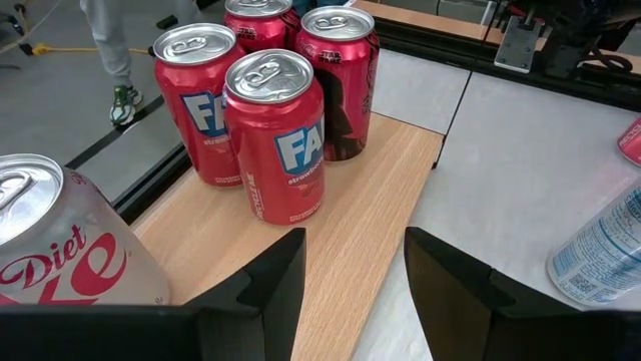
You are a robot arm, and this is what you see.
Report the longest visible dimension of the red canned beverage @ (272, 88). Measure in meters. 0.125 m.
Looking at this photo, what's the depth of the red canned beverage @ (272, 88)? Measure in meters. 0.182 m.
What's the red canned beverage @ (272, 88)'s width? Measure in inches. 2.2 in.
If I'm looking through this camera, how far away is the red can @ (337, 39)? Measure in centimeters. 22.2 cm.
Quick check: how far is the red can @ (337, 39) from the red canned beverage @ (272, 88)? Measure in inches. 2.8 in.
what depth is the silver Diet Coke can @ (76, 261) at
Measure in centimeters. 13.7 cm.
